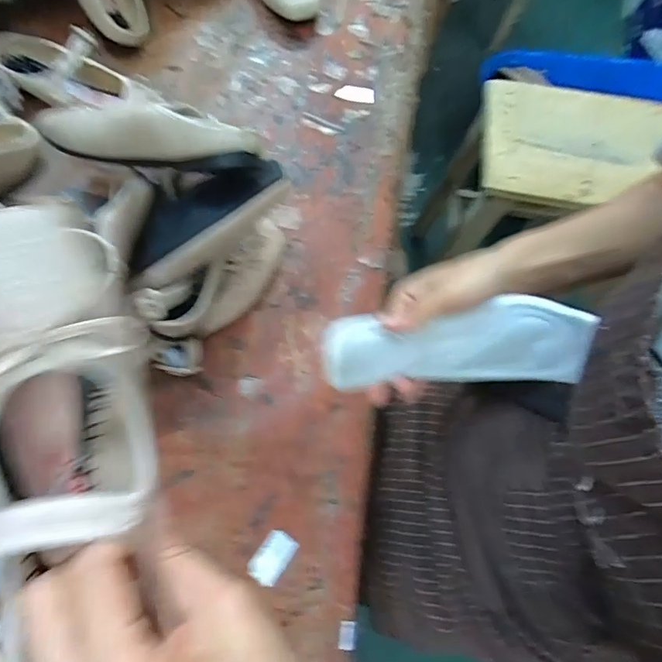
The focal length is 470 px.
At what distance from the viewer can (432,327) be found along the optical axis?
38.5 cm

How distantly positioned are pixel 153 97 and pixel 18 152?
230mm

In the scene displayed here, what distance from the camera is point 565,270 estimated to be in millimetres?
402

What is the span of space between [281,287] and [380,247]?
0.383 ft

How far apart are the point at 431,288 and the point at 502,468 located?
174mm

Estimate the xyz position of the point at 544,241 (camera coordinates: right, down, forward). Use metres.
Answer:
(0.163, -0.072, 0.403)

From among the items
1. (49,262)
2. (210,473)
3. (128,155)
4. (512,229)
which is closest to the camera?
(49,262)

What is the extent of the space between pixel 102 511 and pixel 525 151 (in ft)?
2.891

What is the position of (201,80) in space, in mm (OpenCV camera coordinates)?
(-159, -304, 541)

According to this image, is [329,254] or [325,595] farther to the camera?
[329,254]

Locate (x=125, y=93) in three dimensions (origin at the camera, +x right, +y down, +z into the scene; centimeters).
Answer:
(-24.1, -27.7, 50.5)

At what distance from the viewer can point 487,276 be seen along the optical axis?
1.260ft

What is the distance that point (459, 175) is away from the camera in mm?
1123

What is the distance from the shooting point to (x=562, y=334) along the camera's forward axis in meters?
0.391

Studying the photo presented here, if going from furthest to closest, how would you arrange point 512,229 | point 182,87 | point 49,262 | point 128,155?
point 512,229 > point 182,87 > point 128,155 > point 49,262

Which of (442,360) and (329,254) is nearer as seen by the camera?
(442,360)

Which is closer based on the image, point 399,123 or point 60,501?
point 60,501

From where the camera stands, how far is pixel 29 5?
49.4cm

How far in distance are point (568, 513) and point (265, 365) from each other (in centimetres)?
26.7

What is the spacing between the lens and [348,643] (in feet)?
1.272

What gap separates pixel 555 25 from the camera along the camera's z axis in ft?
6.060

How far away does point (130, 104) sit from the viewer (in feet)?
1.665

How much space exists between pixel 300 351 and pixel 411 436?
155 mm
